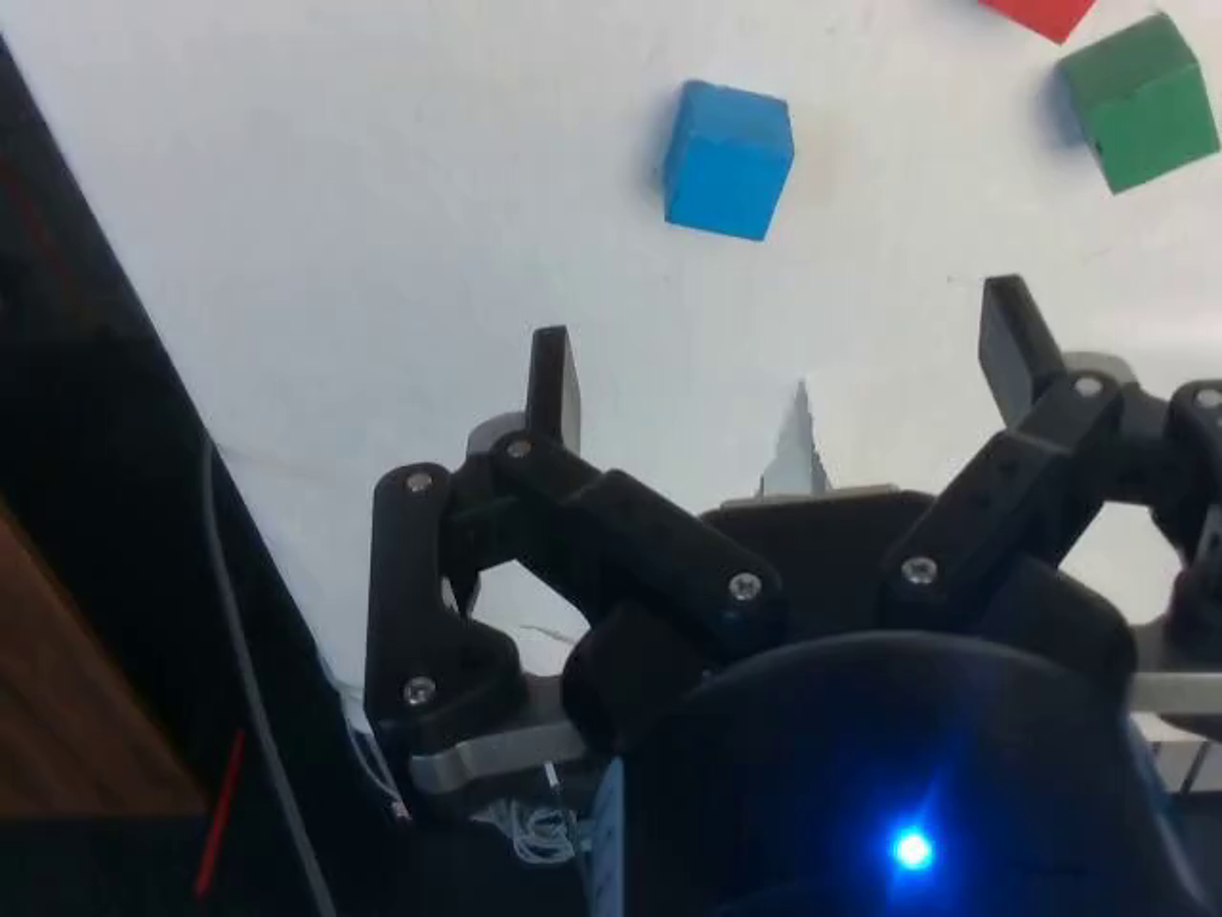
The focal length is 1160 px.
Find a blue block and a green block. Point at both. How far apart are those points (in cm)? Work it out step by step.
Blue block: pixel (730, 159), depth ≈ 52.9 cm
Green block: pixel (1138, 102), depth ≈ 50.5 cm
Offset across the image ≈ 17.4 cm
Depth offset = 52.9 - 50.5 = 2.4 cm
Straight-line distance = √(offset across the image² + depth offset²) = √(17.4² + 2.4²) = 17.6 cm
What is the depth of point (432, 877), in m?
1.125
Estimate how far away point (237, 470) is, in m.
0.755
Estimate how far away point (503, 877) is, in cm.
112.8
